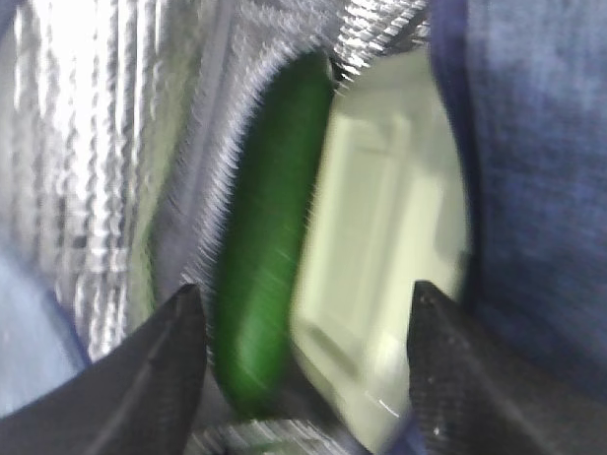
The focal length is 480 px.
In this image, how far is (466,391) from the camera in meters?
0.082

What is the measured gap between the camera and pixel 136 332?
9.6 cm

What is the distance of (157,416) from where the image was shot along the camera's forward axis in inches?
3.44

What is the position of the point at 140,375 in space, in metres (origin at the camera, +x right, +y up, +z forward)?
(-0.027, -0.024, 0.081)

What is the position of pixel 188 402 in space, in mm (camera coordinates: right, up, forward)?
(-25, -37, 106)

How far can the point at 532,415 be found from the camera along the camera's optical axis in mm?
68

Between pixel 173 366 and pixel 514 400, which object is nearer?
pixel 514 400

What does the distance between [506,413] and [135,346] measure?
0.208 feet

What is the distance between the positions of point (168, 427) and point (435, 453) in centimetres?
5.4

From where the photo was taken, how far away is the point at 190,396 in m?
0.107

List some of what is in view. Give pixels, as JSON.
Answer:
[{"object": "lunch box", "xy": [384, 269]}]

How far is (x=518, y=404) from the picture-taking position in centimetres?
7.0

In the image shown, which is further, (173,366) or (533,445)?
(173,366)

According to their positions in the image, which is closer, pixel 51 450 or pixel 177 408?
pixel 51 450

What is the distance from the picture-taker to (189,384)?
0.347ft

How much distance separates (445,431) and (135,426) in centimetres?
5.6

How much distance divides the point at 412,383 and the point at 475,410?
3.9 centimetres

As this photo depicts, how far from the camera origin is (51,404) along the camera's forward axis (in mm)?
73
